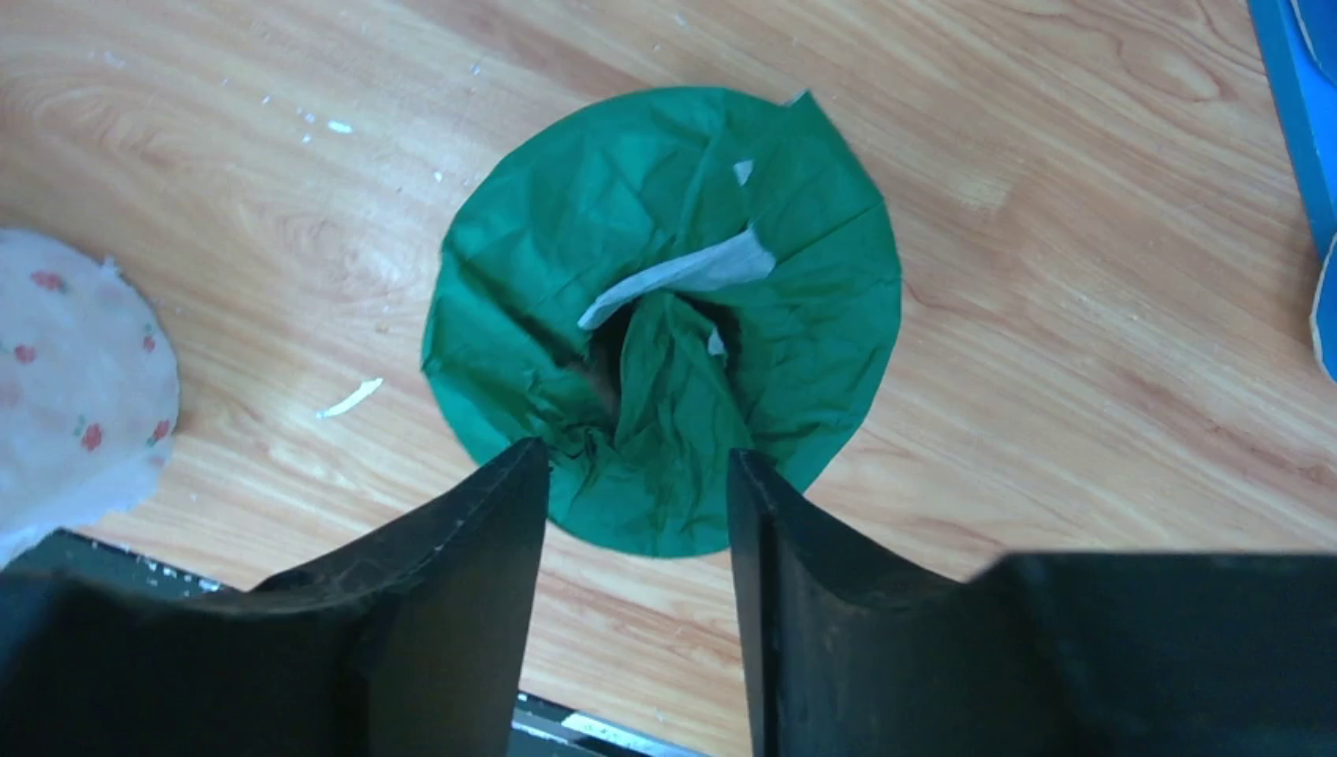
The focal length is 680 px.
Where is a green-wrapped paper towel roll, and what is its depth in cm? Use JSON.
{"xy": [666, 316], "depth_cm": 14.5}
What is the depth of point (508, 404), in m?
0.150
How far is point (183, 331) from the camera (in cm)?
26.8
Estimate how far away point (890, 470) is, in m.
0.295
